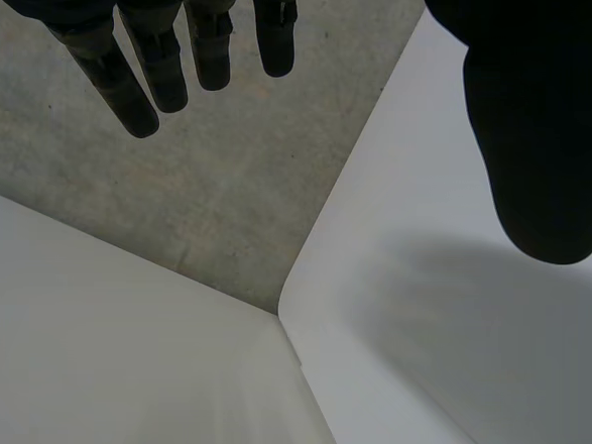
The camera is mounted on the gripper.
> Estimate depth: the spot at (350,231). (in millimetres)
roughly 429 mm
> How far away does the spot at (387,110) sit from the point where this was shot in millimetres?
roughly 486 mm
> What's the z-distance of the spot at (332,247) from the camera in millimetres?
roughly 453 mm
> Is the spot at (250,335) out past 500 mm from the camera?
no
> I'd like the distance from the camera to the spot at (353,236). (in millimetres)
roughly 419 mm
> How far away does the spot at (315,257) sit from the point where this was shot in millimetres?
roughly 487 mm
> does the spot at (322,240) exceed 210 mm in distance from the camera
yes
